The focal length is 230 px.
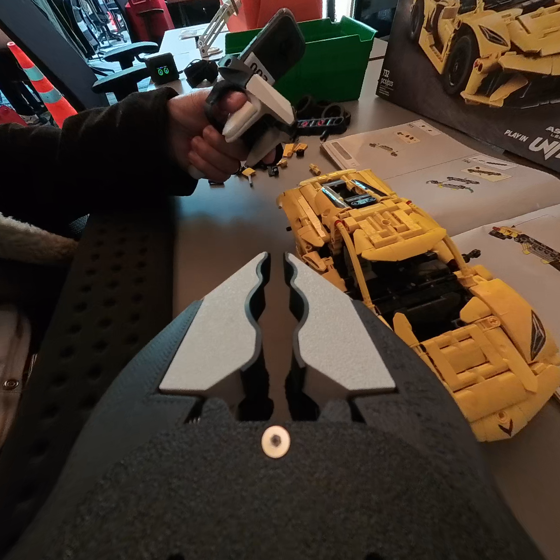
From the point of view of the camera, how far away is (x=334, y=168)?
0.362 meters

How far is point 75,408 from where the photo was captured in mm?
164

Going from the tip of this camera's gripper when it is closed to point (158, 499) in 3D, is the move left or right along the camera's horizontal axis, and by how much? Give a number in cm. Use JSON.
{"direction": "left", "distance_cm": 2.1}

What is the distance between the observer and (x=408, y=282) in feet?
0.594

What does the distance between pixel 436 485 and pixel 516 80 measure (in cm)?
48.5

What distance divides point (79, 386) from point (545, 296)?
38.1cm

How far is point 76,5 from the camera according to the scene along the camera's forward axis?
115.69 inches

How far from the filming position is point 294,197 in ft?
0.822

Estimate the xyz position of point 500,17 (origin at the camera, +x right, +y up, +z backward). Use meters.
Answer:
(0.281, 0.334, -0.299)

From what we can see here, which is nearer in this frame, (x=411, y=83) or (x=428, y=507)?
(x=428, y=507)

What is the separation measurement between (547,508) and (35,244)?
1.474 ft

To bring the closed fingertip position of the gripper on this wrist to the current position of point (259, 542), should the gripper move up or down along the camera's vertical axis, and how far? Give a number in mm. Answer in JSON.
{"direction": "down", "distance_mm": 57}

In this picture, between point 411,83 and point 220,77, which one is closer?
point 220,77

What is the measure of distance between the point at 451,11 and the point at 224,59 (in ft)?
1.206

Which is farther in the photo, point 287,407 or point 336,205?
point 336,205

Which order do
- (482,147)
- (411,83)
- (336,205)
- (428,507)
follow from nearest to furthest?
(428,507) < (336,205) < (482,147) < (411,83)

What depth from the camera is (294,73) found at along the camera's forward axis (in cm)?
45.4

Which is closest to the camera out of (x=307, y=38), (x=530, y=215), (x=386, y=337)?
(x=386, y=337)

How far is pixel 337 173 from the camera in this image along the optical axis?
0.263 meters

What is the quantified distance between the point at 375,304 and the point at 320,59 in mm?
507

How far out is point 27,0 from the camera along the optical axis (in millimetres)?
817

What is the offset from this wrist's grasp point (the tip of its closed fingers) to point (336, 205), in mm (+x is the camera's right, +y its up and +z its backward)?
(51, 52, -59)

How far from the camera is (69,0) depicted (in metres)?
2.688

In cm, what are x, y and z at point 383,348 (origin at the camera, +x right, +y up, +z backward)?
(3.3, -2.2, -7.5)

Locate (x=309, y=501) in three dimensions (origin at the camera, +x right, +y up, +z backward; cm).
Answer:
(0.5, -3.9, -4.2)

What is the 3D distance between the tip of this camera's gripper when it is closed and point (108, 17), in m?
6.002

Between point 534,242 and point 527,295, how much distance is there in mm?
62
